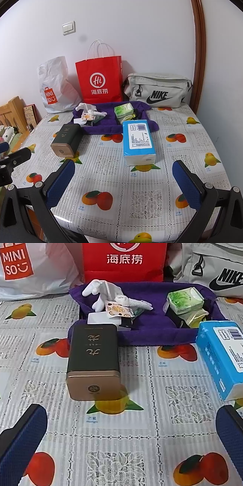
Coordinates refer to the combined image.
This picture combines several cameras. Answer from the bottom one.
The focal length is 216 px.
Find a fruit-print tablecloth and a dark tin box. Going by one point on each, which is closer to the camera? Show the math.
Fruit-print tablecloth: pixel (117, 467), depth ≈ 26.1 cm
Dark tin box: pixel (94, 362), depth ≈ 31.6 cm
Compare the depths: 26.1 < 31.6
Answer: fruit-print tablecloth
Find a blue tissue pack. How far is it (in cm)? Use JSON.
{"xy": [232, 361], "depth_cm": 34.1}
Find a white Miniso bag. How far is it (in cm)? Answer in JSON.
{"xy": [23, 243], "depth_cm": 41.1}
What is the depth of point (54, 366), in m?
0.385
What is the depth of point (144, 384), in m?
0.370
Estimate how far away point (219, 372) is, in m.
0.357
